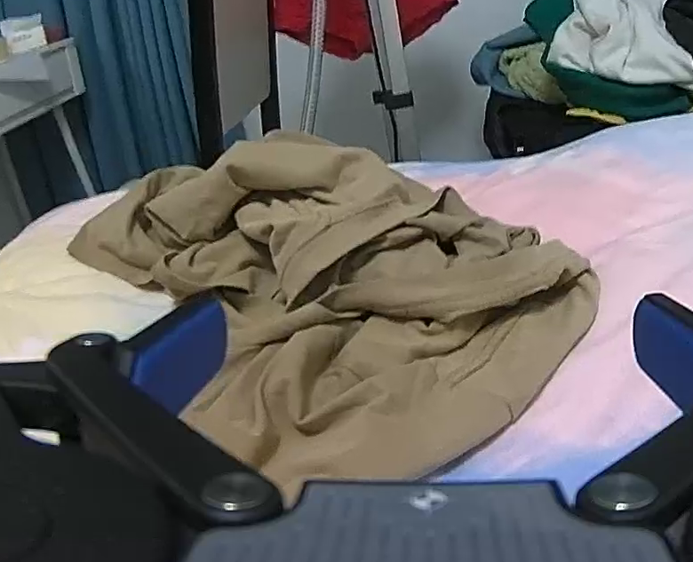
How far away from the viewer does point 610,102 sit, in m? 1.16 meters
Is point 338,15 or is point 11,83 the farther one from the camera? Point 11,83
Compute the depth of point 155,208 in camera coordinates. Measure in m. 0.49 meters
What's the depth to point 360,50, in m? 1.35 meters
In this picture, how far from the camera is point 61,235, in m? 0.63 meters
